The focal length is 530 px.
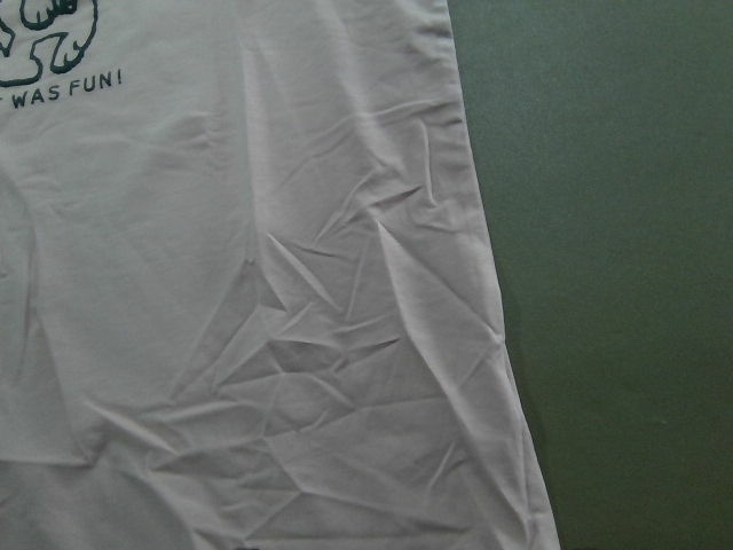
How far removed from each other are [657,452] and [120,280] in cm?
25.4

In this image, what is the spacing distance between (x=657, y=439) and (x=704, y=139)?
0.134 m

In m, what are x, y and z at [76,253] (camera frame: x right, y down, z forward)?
(-0.152, -0.010, 0.275)

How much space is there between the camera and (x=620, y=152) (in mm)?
241

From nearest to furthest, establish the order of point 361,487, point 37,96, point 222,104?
point 361,487 → point 222,104 → point 37,96

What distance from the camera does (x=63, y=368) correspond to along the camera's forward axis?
0.259 meters

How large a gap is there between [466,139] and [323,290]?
0.329 feet

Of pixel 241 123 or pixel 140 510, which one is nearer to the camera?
pixel 140 510

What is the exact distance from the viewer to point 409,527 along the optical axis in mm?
216

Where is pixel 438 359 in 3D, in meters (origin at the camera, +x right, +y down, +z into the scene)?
(0.031, 0.037, 0.231)

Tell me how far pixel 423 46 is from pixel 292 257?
12.9cm

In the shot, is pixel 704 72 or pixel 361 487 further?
pixel 704 72

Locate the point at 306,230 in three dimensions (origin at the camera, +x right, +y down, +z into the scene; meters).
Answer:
(-0.030, -0.021, 0.257)

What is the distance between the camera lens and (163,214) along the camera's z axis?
269 millimetres

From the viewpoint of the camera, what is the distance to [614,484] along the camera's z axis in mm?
208

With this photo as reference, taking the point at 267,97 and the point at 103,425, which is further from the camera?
the point at 267,97

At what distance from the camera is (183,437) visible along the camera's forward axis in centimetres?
24.1

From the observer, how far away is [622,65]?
252mm

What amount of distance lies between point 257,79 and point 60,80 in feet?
0.398

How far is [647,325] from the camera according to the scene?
0.221 m

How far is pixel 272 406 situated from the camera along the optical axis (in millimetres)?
238

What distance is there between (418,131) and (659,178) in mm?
111

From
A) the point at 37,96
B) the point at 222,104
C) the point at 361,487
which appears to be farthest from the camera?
the point at 37,96
